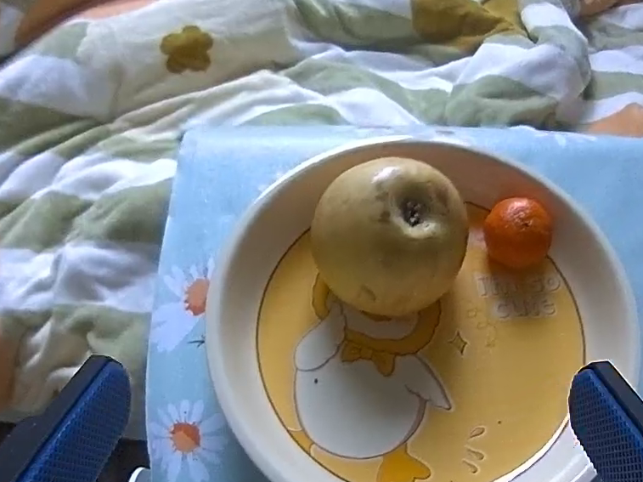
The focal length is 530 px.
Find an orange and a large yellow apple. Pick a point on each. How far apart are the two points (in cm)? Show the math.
Orange: pixel (518, 227), depth ≈ 25.0 cm
Large yellow apple: pixel (391, 223), depth ≈ 21.1 cm
Gap in the image plane ≈ 6.6 cm
Depth gap = 25.0 - 21.1 = 3.9 cm
Distance = sqrt(gap in the image plane^2 + depth gap^2) = sqrt(6.6^2 + 3.9^2) = 7.7 cm
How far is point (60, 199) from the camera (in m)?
0.50
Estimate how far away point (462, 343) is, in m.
0.24
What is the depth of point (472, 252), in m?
0.27
